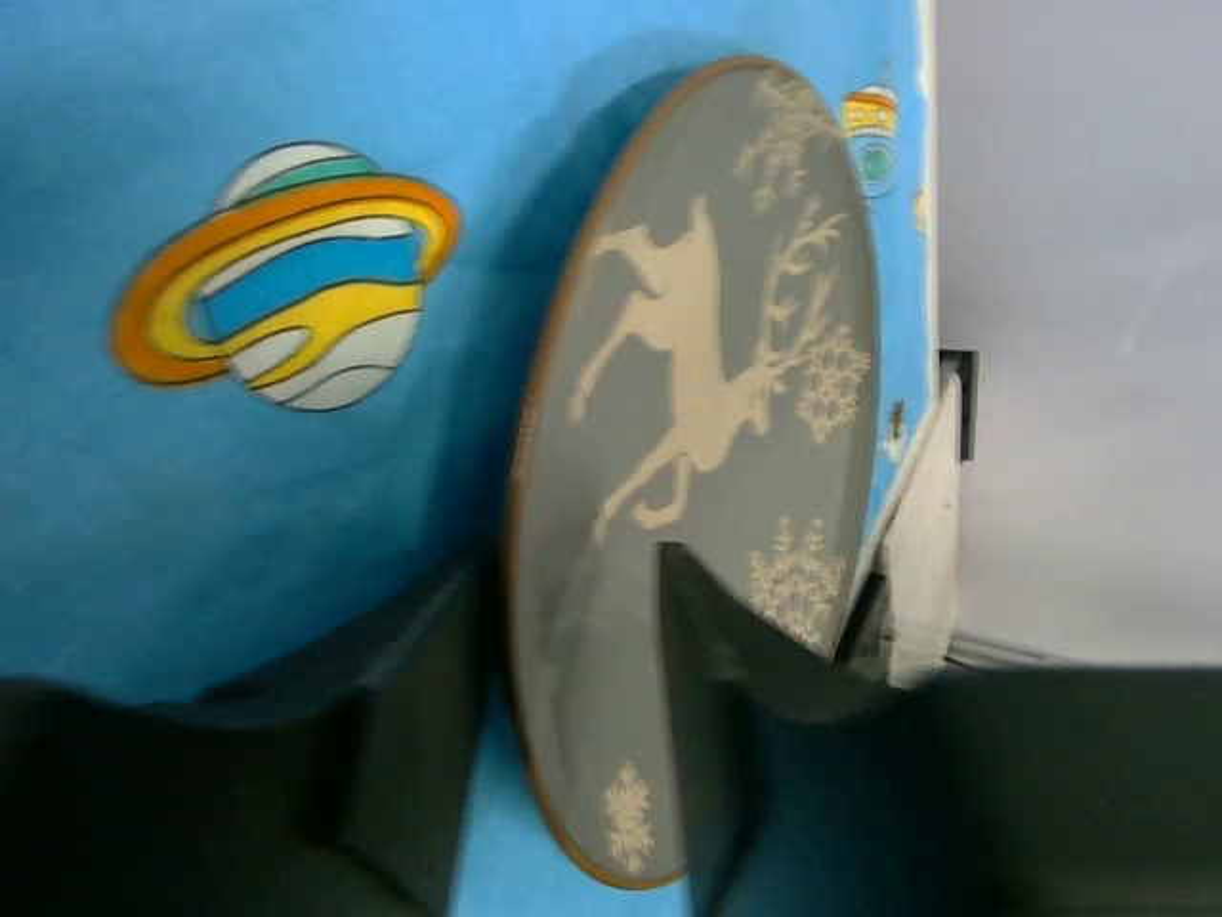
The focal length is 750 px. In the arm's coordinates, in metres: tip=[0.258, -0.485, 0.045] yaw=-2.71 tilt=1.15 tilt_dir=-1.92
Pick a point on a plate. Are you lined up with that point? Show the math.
Plate: pixel (707, 344)
Going straight down, the gripper lands at: (567, 553)
Gap right in the image ~ 0.064 m
Gap up in the image ~ 0.041 m
Image right, in the arm's axes = (cos(yaw), sin(yaw)) = (cos(-2.71), sin(-2.71)) = (-0.908, -0.418)
Image up, in the arm's axes = (-sin(yaw), cos(yaw)) = (0.418, -0.908)
Move = gap right * image right + gap up * image up = 0.064 * (-0.908, -0.418) + 0.041 * (0.418, -0.908) = (-0.041, -0.064) m
New position = tip + move = (0.258, -0.485) + (-0.041, -0.064) = (0.217, -0.549) m
Distance to move = sqrt((-0.041)**2 + (-0.064)**2) = 0.076 m
Lined up (within 0.02 m)? 0.076 >= 0.02, so no
